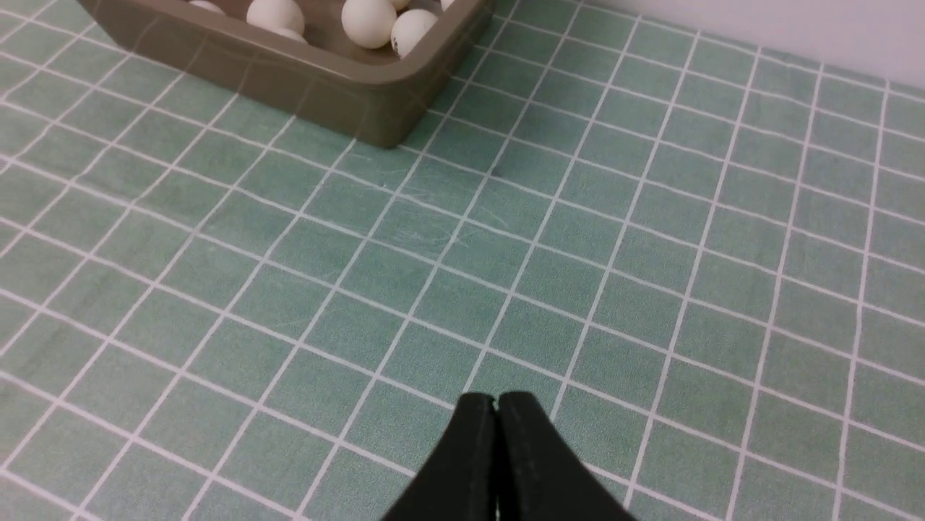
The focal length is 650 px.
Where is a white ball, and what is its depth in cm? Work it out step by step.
Pixel: (367, 35)
Opposite edges: (342, 24), (392, 24)
Apparent span = 392 - 342 = 50 px
Physical span: about 3.5 cm
Distance = focal length * physical span / apparent span = 650 * 3.5 / 50 = 45.5 cm
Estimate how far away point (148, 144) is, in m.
0.436
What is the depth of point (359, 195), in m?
0.416
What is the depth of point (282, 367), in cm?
35.0
